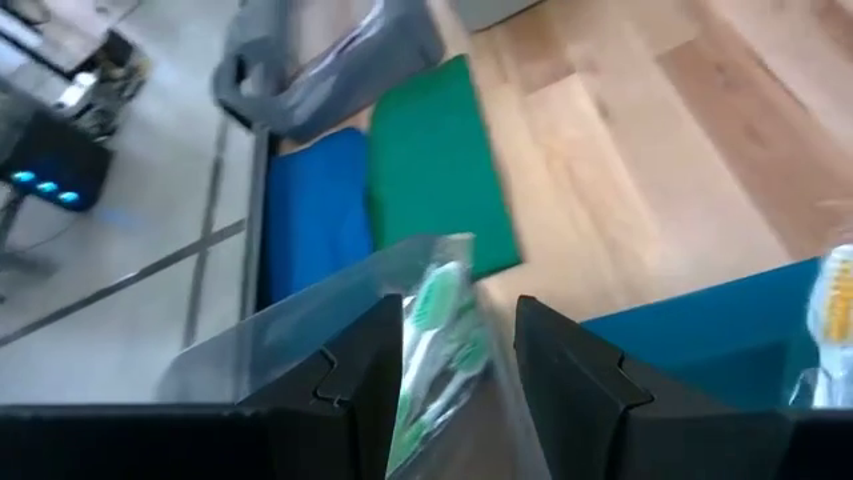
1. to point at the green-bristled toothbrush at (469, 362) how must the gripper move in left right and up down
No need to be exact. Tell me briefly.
Shift it 0.01 meters to the right and 0.08 meters down.
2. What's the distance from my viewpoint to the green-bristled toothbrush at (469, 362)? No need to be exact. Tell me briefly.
It's roughly 0.22 meters from the lens.
